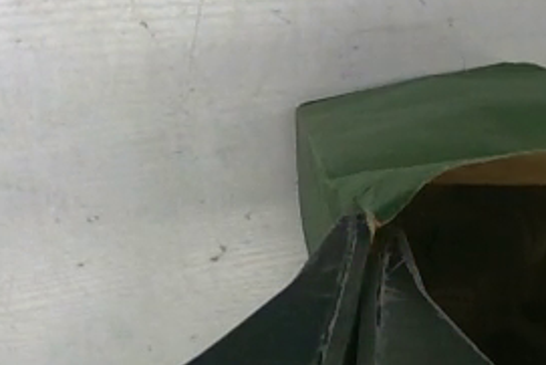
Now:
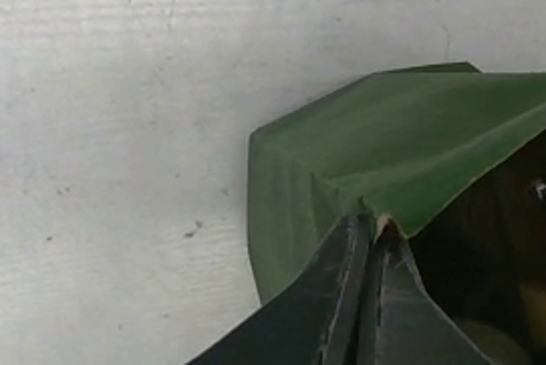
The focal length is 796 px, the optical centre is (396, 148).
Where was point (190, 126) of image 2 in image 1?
[213, 154]
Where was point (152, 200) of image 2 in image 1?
[178, 226]
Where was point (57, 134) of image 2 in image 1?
[86, 164]
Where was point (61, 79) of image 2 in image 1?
[89, 112]
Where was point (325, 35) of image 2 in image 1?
[342, 63]
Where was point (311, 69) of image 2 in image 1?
[329, 97]
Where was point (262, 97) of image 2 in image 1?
[283, 125]
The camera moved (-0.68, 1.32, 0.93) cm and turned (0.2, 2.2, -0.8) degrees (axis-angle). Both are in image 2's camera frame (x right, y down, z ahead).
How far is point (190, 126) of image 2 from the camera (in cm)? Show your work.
Match in image 1: (213, 154)
Lens distortion: small
With the camera's turn undone = (213, 154) rotated by (-0.2, -2.2, 0.8) degrees = (180, 154)
Parallax in y = 154 - 126 = 28 px
Pixels from centre = 154 - 148 = 6 px
Depth = (focal length · move down - pixels from centre · move ahead) / parallax = (796 · 1.32 - 6 · 0.93) / 28 = (1050.72 - 5.58) / 28 = 1045.14 / 28 = 37.3 cm
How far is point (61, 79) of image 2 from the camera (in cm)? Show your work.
Match in image 1: (89, 112)
Lens distortion: small
With the camera's turn undone = (89, 112) rotated by (-0.2, -2.2, 0.8) degrees = (54, 110)
Parallax in y = 110 - 79 = 31 px
Pixels from centre = 110 - 148 = -38 px
Depth = (focal length · move down - pixels from centre · move ahead) / parallax = (796 · 1.32 - (-38) · 0.93) / 31 = (1050.72 - (-35.34)) / 31 = 1086.06 / 31 = 35.0 cm
